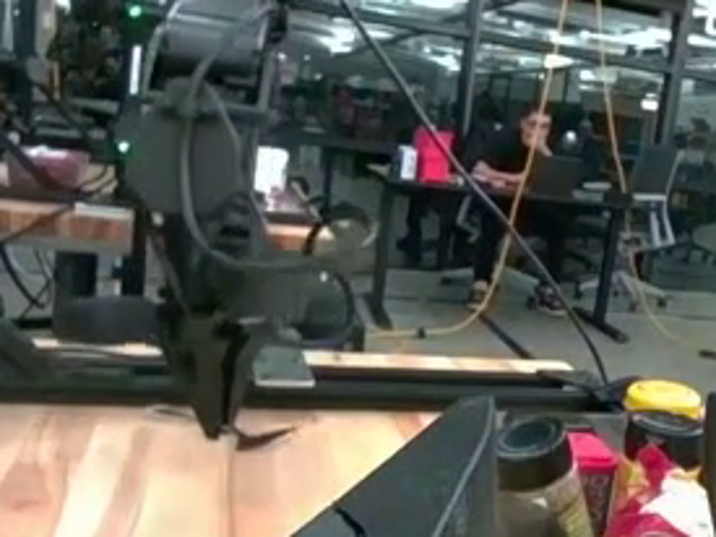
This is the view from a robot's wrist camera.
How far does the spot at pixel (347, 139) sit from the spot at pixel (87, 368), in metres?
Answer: 3.751 m
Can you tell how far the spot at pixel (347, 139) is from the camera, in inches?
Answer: 175.3 in
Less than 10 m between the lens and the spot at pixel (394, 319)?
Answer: yes
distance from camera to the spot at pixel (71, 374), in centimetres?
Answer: 75.6 cm
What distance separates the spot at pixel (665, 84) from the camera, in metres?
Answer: 4.749 m
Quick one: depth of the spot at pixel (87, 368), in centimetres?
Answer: 77.9 cm
